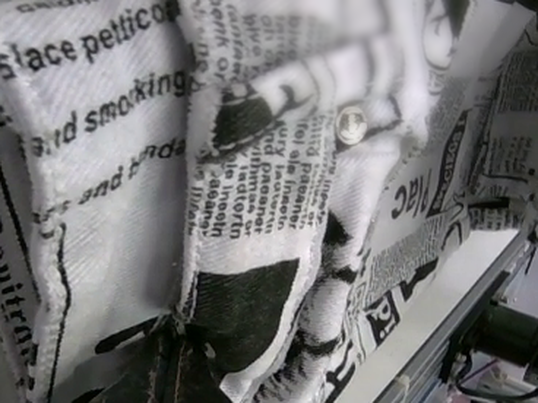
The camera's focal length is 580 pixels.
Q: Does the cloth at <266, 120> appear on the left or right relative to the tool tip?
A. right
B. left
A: A.
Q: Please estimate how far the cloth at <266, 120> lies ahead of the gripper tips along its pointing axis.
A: 0.3 inches
